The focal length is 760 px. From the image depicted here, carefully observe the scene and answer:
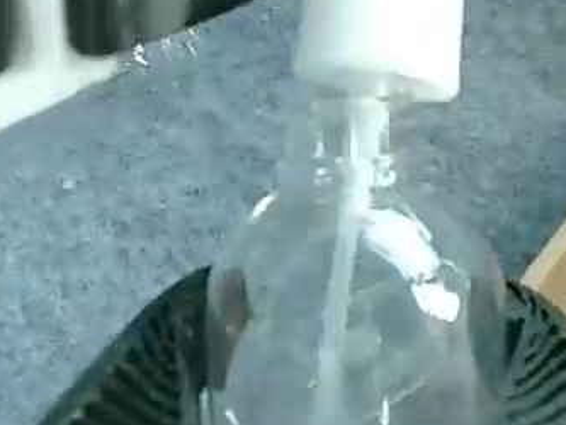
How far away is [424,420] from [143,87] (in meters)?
0.242

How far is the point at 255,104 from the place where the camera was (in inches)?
11.88

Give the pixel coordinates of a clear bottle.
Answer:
[349, 391]

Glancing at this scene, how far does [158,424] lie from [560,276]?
6.63 inches

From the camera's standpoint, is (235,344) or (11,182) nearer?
(235,344)

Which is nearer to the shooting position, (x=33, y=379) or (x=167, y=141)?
(x=33, y=379)

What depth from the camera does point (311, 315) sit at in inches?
3.64

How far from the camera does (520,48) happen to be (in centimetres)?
29.9

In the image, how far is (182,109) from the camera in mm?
304

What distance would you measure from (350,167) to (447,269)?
18mm

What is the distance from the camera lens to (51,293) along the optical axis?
0.275 m

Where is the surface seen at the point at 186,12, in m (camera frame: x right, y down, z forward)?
(-0.013, -0.028, 0.107)

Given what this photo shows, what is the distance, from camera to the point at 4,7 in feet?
0.309

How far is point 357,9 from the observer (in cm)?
8.8

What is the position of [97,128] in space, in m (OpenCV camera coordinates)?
(-0.071, -0.033, 0.305)

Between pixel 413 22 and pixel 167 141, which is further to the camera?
pixel 167 141

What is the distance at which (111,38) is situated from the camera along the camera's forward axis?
0.103 metres

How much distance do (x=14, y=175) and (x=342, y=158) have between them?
9.13 inches
